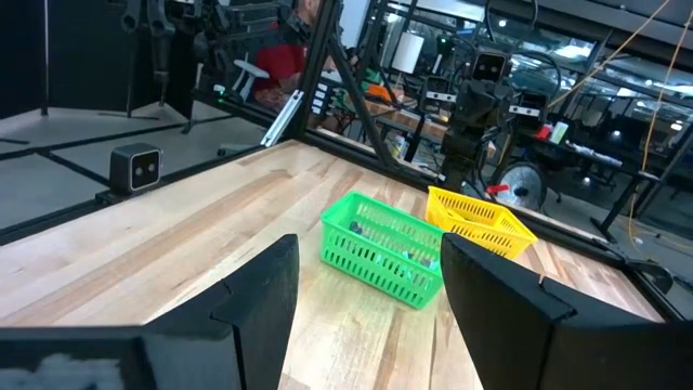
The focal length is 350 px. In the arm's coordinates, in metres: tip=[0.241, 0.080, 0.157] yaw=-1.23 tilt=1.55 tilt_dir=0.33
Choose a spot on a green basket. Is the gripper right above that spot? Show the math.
Green basket: at (388, 255)
Going straight down, the gripper lands: below the image
Error right in the image ≈ 0.067 m
Error up in the image ≈ 0.220 m
Image right, in the arm's axes = (cos(yaw), sin(yaw)) = (cos(-1.23), sin(-1.23)) = (0.334, -0.942)
Image up, in the arm's axes = (-sin(yaw), cos(yaw)) = (0.942, 0.334)
Move = error right × image right + error up × image up = 0.067 × (0.334, -0.942) + 0.220 × (0.942, 0.334) = (0.230, 0.010) m
Target = tip + move = (0.241, 0.080) + (0.230, 0.010) = (0.471, 0.090) m
Length of the move = √(0.230² + 0.010²) = 0.230 m
Lined up (within 0.02 m)? 0.230 ≥ 0.02, so no
